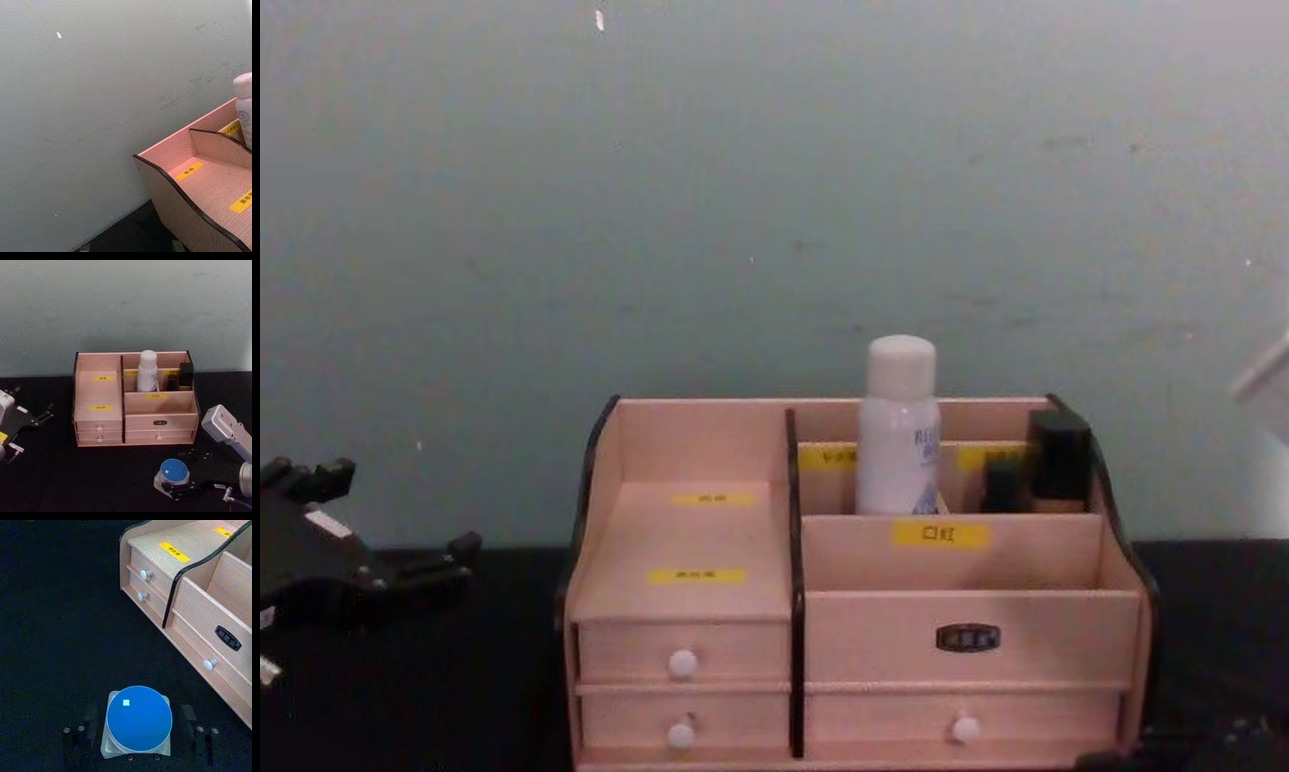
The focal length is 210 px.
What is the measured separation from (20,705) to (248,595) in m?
0.28

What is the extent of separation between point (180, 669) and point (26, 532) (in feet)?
1.43

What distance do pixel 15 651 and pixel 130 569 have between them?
19.5 centimetres

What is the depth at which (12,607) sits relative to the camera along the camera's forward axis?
0.31m

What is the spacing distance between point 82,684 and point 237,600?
0.21 metres

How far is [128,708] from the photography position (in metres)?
0.17

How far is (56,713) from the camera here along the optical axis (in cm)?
22.2

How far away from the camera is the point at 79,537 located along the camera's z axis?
441 mm

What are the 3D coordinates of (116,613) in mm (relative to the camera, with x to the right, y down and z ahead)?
(-14, -49, 312)

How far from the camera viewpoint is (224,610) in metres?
0.19

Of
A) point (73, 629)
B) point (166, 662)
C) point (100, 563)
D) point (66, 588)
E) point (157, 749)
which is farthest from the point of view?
point (100, 563)

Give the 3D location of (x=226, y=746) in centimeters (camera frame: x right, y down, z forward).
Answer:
(10.3, 10.2, 20.7)

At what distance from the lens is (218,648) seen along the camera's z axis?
0.22 m

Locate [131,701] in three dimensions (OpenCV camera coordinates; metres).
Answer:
(0.004, 0.047, 0.175)

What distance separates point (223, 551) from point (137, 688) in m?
0.18

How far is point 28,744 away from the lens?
8.01 inches

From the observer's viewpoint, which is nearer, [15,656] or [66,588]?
[15,656]

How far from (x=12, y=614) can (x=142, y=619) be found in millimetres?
190

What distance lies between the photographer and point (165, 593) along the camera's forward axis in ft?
0.88

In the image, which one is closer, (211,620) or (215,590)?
(211,620)

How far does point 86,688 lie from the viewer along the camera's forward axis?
0.24 m

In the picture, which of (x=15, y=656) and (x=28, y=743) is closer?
(x=28, y=743)

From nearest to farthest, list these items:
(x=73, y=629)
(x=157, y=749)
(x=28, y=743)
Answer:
(x=157, y=749) < (x=28, y=743) < (x=73, y=629)
